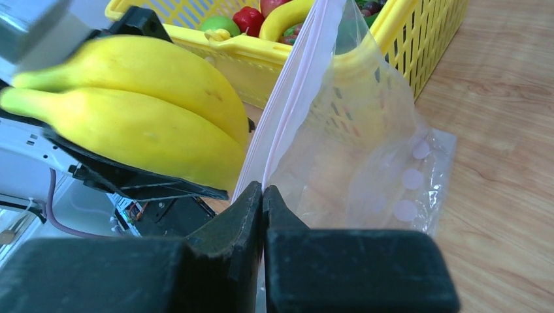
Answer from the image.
Next: the spot at pixel <464, 296> or the spot at pixel <266, 181>, which is closer to the camera?
the spot at pixel <266, 181>
I want to know how far the spot at pixel <464, 296> is from the spot at pixel <519, 149>. (Unit: inches)
7.1 inches
The spot at pixel <240, 287> vs the spot at pixel <255, 66>: is the first one farther from the camera? True or false?
false
Estimate the distance from the camera to the spot at pixel <519, 149>. (Unit: inches)
12.6 inches
